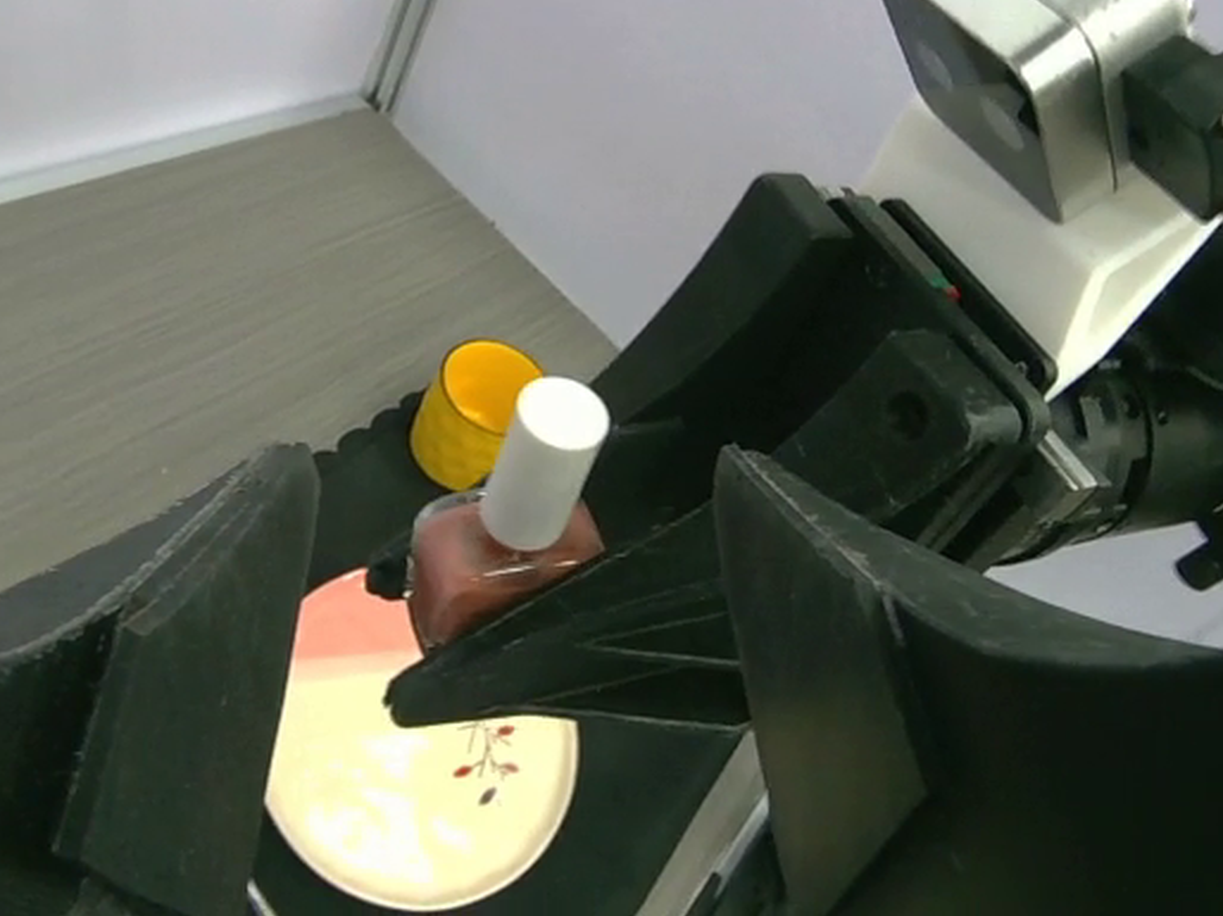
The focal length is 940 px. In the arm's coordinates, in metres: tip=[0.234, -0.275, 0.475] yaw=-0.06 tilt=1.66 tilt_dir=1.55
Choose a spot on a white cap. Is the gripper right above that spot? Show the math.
White cap: at (562, 422)
Going straight down, the gripper lands at: (447, 575)
Error right in the image ≈ 0.007 m
Error up in the image ≈ 0.008 m
Image right, in the arm's axes = (cos(yaw), sin(yaw)) = (cos(-0.06), sin(-0.06)) = (0.998, -0.060)
Image up, in the arm's axes = (-sin(yaw), cos(yaw)) = (0.060, 0.998)
Move = error right × image right + error up × image up = 0.007 × (0.998, -0.060) + 0.008 × (0.060, 0.998) = (0.007, 0.008) m
Goal = tip + move = (0.234, -0.275) + (0.007, 0.008) = (0.241, -0.267) m
Distance to move = √(0.007² + 0.008²) = 0.011 m
Lined up (within 0.02 m)? 0.011 < 0.02, so yes
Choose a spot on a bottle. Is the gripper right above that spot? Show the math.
Bottle: at (488, 546)
Going straight down, the gripper lands at: (447, 575)
Error right in the image ≈ 0.007 m
Error up in the image ≈ 0.005 m
Image right, in the arm's axes = (cos(yaw), sin(yaw)) = (cos(-0.06), sin(-0.06)) = (0.998, -0.060)
Image up, in the arm's axes = (-sin(yaw), cos(yaw)) = (0.060, 0.998)
Move = error right × image right + error up × image up = 0.007 × (0.998, -0.060) + 0.005 × (0.060, 0.998) = (0.007, 0.005) m
Goal = tip + move = (0.234, -0.275) + (0.007, 0.005) = (0.241, -0.270) m
Distance to move = √(0.007² + 0.005²) = 0.009 m
Lined up (within 0.02 m)? 0.009 < 0.02, so yes
